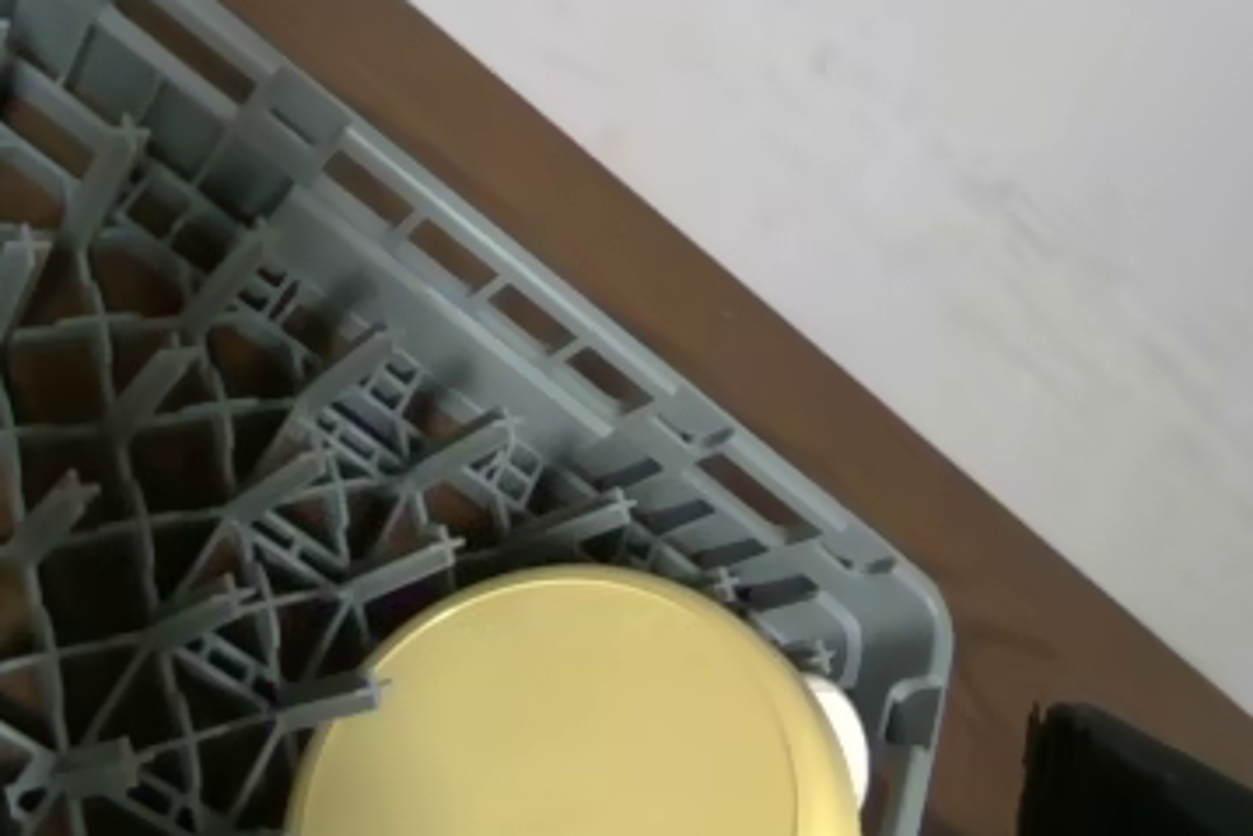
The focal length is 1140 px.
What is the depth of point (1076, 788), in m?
0.087
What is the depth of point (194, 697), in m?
0.393
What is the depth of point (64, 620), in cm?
38.4
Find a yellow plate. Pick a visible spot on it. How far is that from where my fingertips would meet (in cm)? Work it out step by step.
Where the fingertips would meet: pixel (488, 771), depth ≈ 9.5 cm
Yellow plate: pixel (572, 823), depth ≈ 33.6 cm
Forward = object depth - fingertip depth = 33.6 - 9.5 = 24.1 cm
Right of the fingertips ≈ 2.2 cm
Down from the fingertips ≈ 10.1 cm
Distance = √(forward² + right² + down²) = √(24.1² + 2.2² + 10.1²) = 26.2 cm
